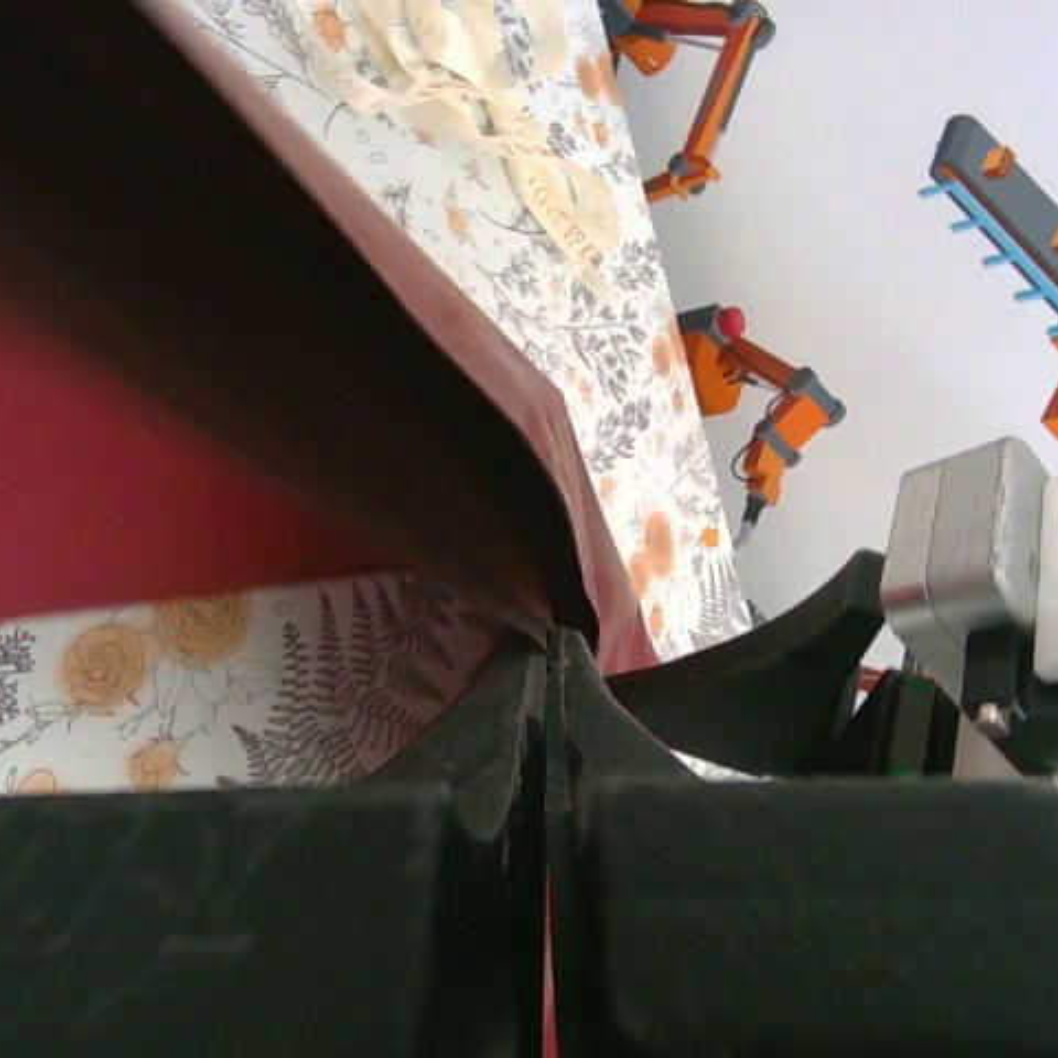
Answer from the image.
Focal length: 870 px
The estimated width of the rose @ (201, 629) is 2.3 centimetres.
